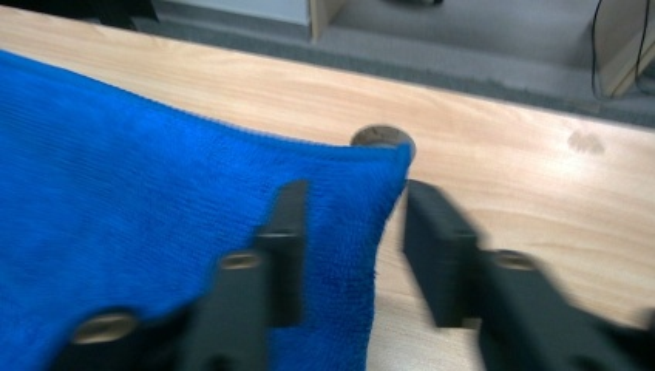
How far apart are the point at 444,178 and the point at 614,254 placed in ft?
0.351

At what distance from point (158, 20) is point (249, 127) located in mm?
1619

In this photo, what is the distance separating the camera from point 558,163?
0.798ft

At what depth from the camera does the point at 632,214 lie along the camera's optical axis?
0.216 meters

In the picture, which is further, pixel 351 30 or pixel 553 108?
pixel 351 30

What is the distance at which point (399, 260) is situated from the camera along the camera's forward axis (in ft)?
0.656

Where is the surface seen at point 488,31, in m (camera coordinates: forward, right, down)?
(1.451, 0.705, -0.667)

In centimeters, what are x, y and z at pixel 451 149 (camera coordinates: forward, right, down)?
(25.4, 9.5, -2.7)

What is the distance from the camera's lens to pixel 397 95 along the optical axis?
29.4 cm

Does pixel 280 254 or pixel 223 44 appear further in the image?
pixel 223 44

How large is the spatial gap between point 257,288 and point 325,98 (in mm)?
252

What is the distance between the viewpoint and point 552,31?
1439 millimetres

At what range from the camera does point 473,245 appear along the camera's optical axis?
2.83 inches

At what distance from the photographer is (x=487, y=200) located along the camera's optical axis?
225mm

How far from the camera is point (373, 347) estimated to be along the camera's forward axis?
0.563ft

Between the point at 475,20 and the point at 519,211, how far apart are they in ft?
5.215

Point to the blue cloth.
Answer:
[139,192]
